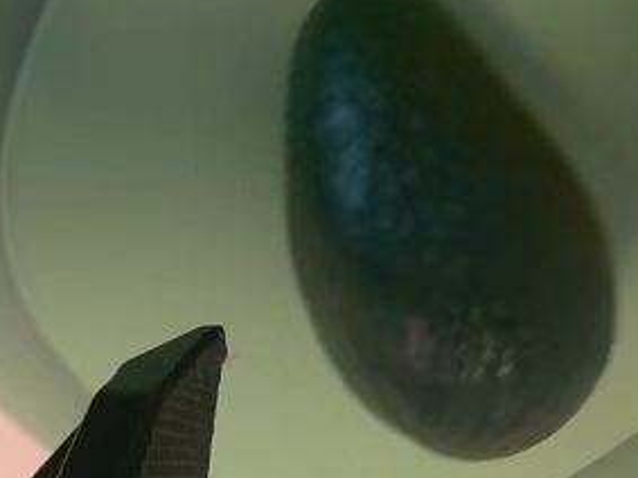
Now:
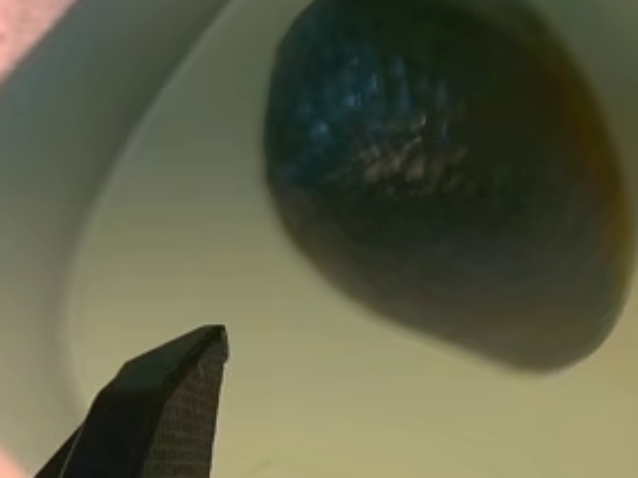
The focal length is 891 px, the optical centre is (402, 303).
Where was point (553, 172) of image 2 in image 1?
moved
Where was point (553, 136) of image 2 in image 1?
moved
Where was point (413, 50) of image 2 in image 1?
moved
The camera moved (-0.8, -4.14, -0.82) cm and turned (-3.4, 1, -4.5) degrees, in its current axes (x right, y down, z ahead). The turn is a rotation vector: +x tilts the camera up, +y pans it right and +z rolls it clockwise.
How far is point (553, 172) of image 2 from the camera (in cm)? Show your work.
Match in image 1: it moved, so can't triangulate
Depth ≈ 15.1 cm
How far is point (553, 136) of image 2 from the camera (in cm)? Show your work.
Match in image 1: it moved, so can't triangulate
Depth ≈ 15.1 cm
